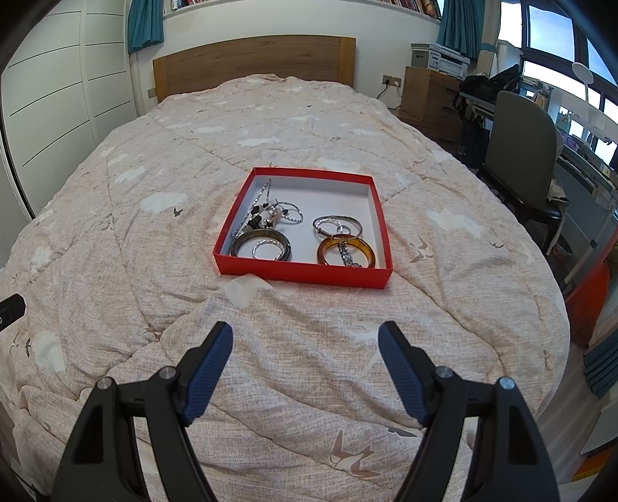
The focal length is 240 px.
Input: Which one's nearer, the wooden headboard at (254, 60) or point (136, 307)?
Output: point (136, 307)
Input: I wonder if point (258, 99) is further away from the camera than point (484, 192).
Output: yes
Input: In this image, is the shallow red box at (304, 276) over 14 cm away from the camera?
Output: yes
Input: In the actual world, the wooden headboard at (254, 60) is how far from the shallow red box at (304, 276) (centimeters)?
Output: 182.3
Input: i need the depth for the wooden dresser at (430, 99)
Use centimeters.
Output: 129.5
